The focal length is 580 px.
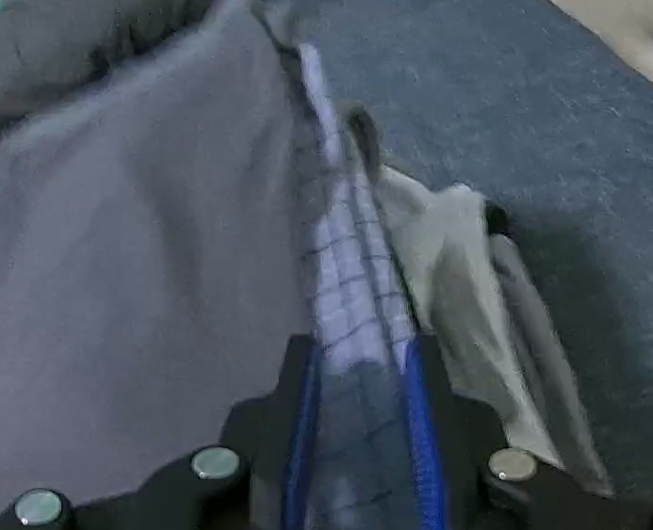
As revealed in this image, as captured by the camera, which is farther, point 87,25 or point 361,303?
point 87,25

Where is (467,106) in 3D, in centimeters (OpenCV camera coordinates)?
(13.2, -14.7, 51.8)

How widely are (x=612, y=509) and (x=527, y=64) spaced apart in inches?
20.15

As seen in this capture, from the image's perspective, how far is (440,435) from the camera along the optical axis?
9.1 cm

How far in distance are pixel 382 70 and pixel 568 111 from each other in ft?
0.795

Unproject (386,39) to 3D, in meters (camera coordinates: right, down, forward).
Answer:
(0.071, -0.269, 0.652)

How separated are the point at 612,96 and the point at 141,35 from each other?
2.491ft

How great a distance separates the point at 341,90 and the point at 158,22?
1.435ft

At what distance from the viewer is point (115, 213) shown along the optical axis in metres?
0.196

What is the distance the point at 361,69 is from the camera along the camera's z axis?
63.8 cm

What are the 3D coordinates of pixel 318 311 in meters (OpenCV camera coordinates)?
(-0.002, 0.012, 0.151)

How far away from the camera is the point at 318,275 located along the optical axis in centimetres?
15.6

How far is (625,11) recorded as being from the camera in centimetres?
41.8

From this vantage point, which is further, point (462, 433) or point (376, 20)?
point (376, 20)

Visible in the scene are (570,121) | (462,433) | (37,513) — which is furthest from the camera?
(570,121)

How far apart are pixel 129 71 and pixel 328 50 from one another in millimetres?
418

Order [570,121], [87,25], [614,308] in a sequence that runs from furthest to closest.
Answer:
[87,25], [570,121], [614,308]

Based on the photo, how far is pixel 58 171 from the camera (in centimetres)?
23.7

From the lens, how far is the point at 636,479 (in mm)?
258

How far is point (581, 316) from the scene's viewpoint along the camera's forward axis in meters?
0.338

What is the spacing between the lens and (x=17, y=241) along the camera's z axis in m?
0.225

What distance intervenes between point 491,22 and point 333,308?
1.748 feet

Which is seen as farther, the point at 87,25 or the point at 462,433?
the point at 87,25
